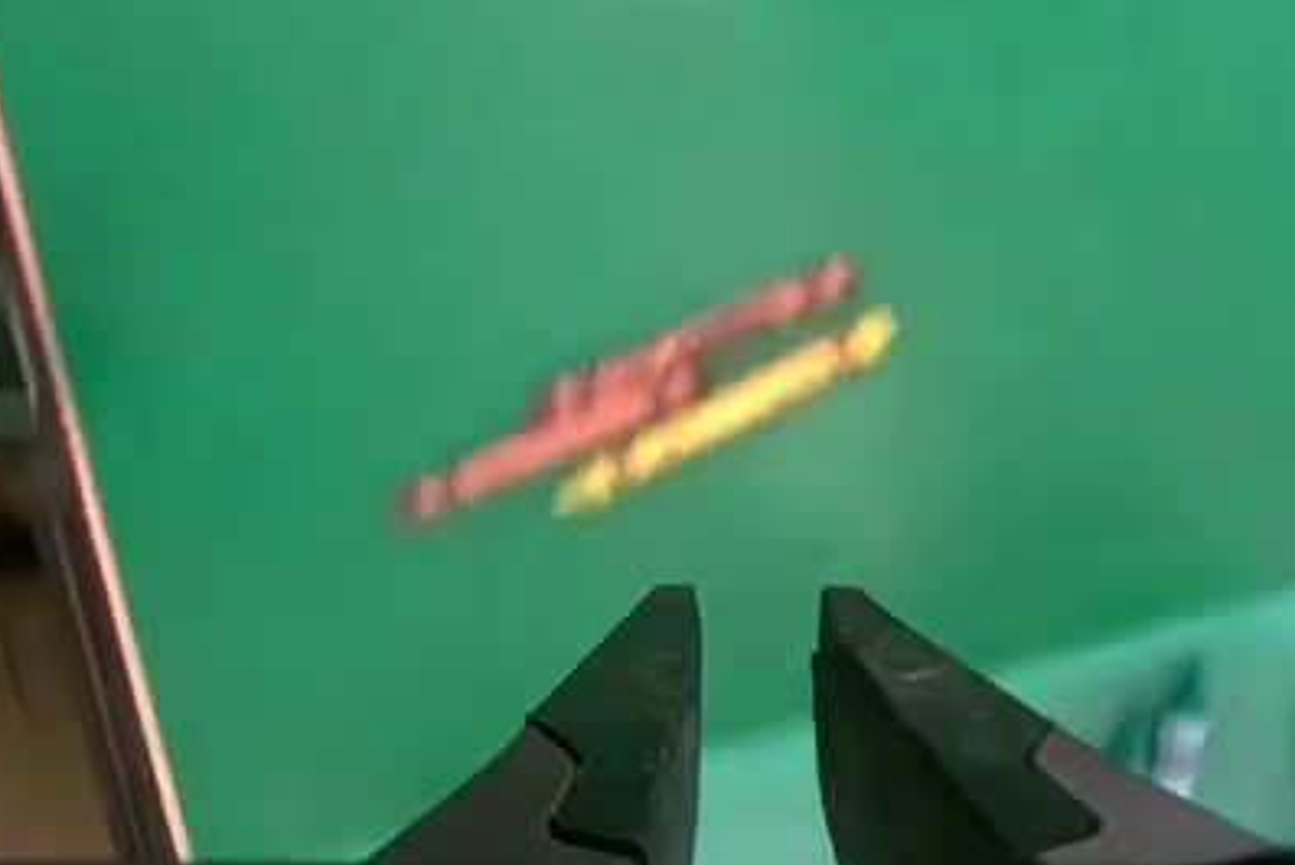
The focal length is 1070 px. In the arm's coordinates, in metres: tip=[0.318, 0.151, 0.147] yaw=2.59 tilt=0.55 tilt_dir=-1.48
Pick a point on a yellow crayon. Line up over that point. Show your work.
Yellow crayon: pixel (807, 370)
Where the gripper would land: (936, 587)
Error right in the picture ≈ -0.028 m
Error up in the picture ≈ 0.051 m
Picture right, in the arm's axes = (cos(yaw), sin(yaw)) = (cos(2.59), sin(2.59)) = (-0.852, 0.524)
Picture up, in the arm's axes = (-sin(yaw), cos(yaw)) = (-0.524, -0.852)
Move = error right × picture right + error up × picture up = -0.028 × (-0.852, 0.524) + 0.051 × (-0.524, -0.852) = (-0.003, -0.058) m
Target = tip + move = (0.318, 0.151) + (-0.003, -0.058) = (0.315, 0.093) m
Length of the move = √((-0.003)² + (-0.058)²) = 0.058 m
Already lined up (within 0.02 m)? 0.058 ≥ 0.02, so no
